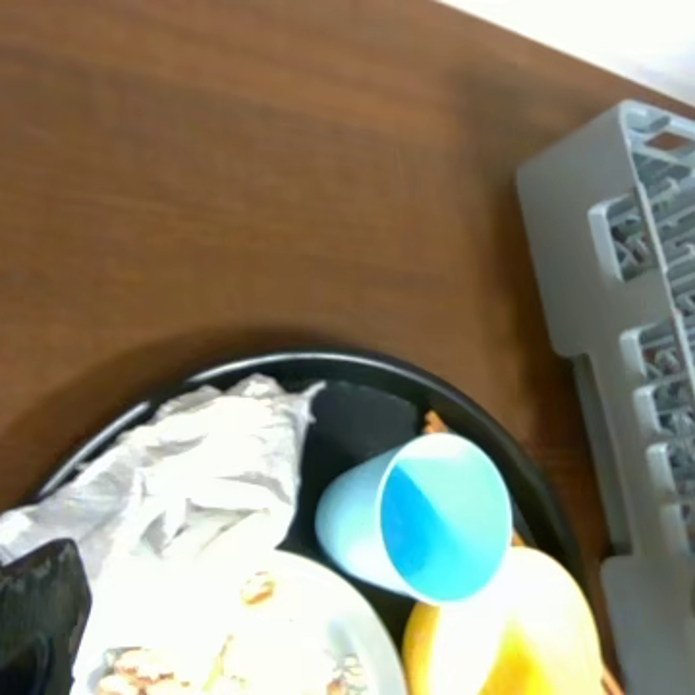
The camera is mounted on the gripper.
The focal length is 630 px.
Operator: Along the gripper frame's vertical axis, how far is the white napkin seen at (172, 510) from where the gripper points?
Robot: 0.105 m down.
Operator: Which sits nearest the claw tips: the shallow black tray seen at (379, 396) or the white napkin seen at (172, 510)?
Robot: The white napkin.
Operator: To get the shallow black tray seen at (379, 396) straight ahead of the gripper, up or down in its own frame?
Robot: Down.
